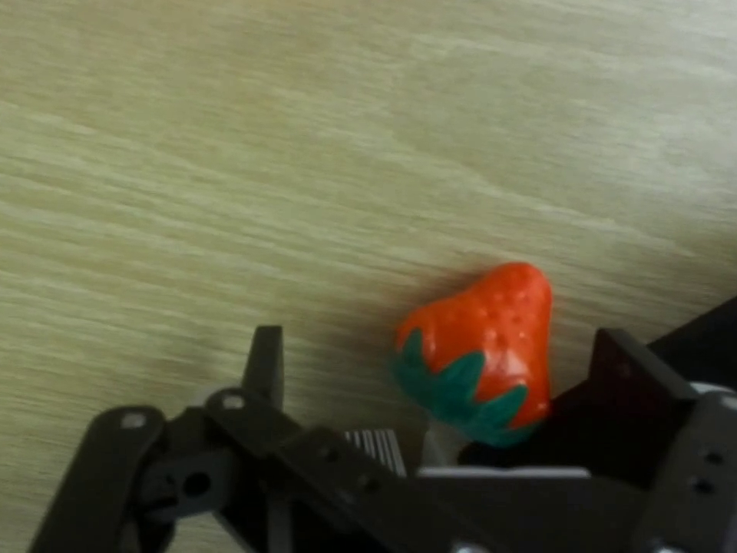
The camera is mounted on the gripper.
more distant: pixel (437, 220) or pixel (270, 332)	pixel (437, 220)
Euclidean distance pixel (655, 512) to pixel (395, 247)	10.4 centimeters
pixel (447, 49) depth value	15.6 centimeters
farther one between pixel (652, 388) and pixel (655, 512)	pixel (652, 388)
